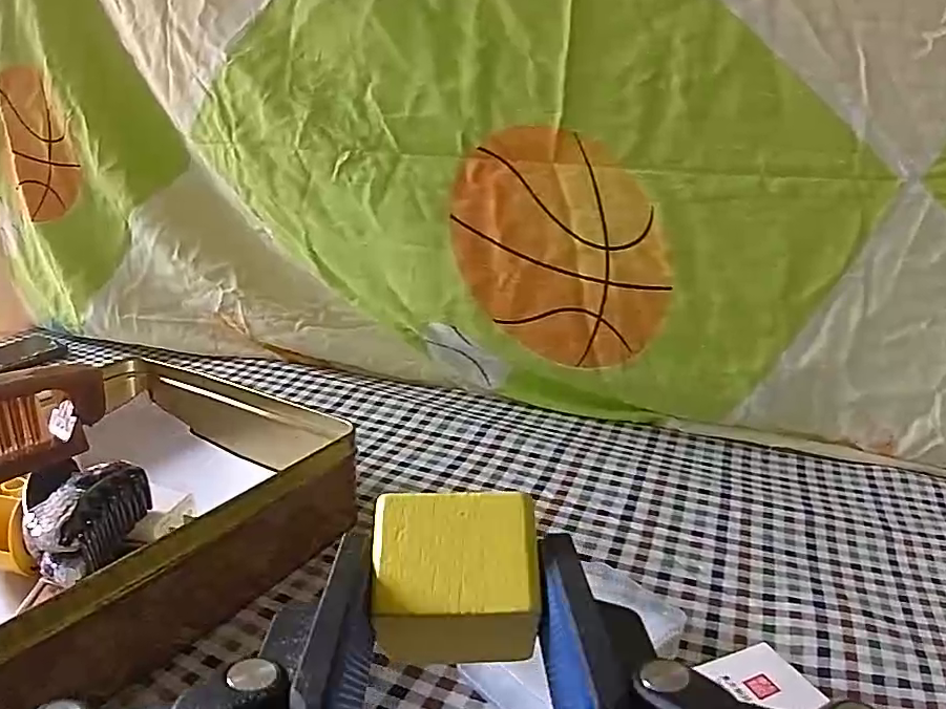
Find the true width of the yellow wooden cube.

1.1 in

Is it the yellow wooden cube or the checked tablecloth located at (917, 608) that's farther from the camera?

the checked tablecloth

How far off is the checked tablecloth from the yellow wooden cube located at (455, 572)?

11.5 in

